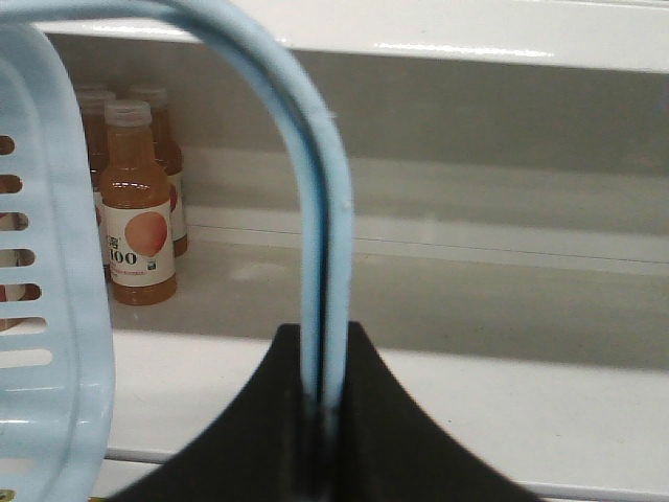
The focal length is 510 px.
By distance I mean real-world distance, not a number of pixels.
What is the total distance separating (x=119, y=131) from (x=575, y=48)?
14.25 inches

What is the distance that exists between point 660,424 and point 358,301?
0.265 metres

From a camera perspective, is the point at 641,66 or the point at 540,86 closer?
the point at 641,66

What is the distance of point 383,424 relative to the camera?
0.245 feet

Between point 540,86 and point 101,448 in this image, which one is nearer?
point 101,448

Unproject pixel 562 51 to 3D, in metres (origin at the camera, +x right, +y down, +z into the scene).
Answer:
(0.106, -0.078, 0.231)

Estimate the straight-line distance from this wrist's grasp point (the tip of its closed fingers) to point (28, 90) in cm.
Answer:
14.0

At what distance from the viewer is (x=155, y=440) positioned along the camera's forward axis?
35.1 cm

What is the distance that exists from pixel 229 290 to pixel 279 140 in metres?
0.175

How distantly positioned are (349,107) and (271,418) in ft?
1.727

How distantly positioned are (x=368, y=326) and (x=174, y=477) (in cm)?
43.4

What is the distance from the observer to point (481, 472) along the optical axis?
0.207 ft

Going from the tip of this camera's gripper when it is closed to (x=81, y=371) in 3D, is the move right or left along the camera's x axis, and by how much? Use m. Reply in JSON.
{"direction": "left", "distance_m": 0.105}

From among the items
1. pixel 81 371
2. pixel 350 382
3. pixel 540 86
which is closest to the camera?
pixel 350 382

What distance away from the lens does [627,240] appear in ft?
2.101

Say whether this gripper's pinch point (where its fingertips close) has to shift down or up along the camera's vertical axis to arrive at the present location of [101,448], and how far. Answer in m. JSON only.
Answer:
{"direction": "down", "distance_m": 0.070}

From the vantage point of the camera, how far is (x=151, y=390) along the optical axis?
15.53 inches

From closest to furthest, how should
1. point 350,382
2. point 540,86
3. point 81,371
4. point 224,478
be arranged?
1. point 224,478
2. point 350,382
3. point 81,371
4. point 540,86

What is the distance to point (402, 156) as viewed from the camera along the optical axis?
596 millimetres

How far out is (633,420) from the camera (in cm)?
39.3

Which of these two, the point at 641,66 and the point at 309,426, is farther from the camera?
the point at 641,66

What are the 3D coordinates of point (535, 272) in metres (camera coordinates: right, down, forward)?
(0.239, 0.051, 0.585)

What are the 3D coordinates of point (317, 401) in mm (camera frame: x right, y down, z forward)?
(-1, 33, 98)

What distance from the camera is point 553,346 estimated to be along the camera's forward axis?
18.65 inches

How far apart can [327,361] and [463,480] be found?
38 mm

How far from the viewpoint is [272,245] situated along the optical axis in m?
0.617

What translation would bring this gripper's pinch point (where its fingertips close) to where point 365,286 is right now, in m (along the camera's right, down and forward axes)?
(0.045, 0.032, 0.429)
